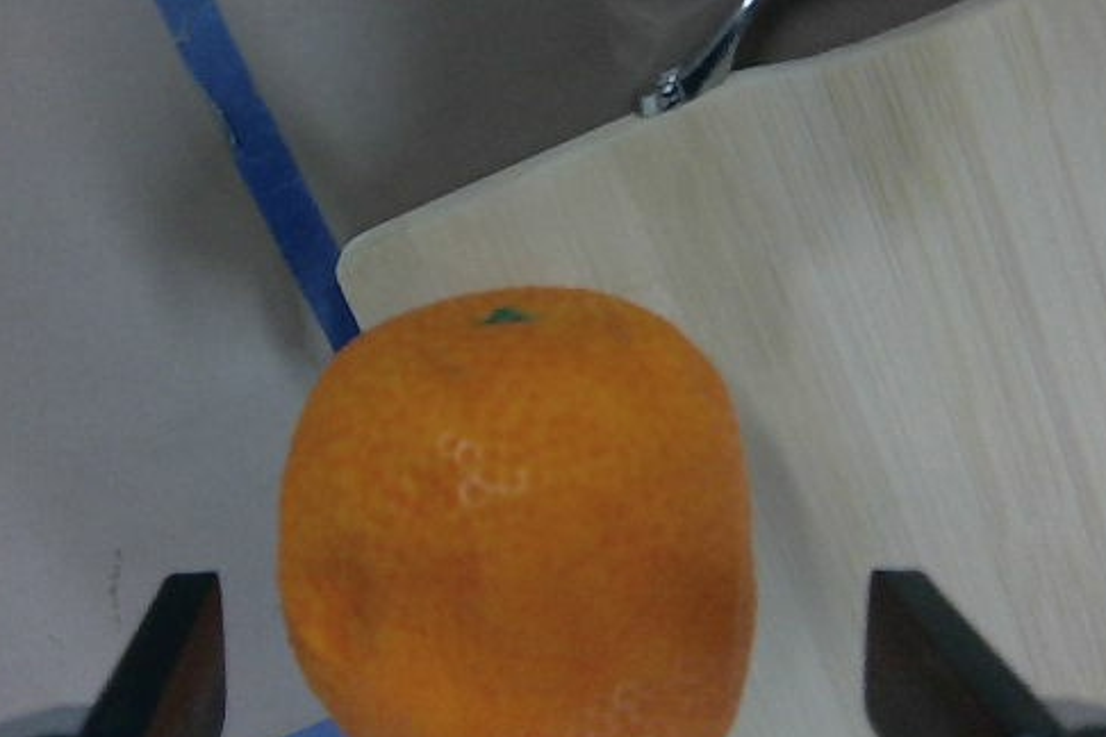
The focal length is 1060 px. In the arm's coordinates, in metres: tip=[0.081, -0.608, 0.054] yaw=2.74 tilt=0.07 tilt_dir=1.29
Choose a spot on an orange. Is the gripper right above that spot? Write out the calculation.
Orange: pixel (517, 562)
Where the gripper would land: (536, 598)
Error right in the image ≈ -0.004 m
Error up in the image ≈ 0.021 m
Image right, in the arm's axes = (cos(yaw), sin(yaw)) = (cos(2.74), sin(2.74)) = (-0.920, 0.391)
Image up, in the arm's axes = (-sin(yaw), cos(yaw)) = (-0.391, -0.920)
Move = error right · image right + error up · image up = -0.004 · (-0.920, 0.391) + 0.021 · (-0.391, -0.920) = (-0.005, -0.021) m
New position = tip + move = (0.081, -0.608) + (-0.005, -0.021) = (0.076, -0.629) m
Distance to move = √((-0.005)² + (-0.021)²) = 0.022 m
Lined up (within 0.02 m)? 0.022 ≥ 0.02, so no
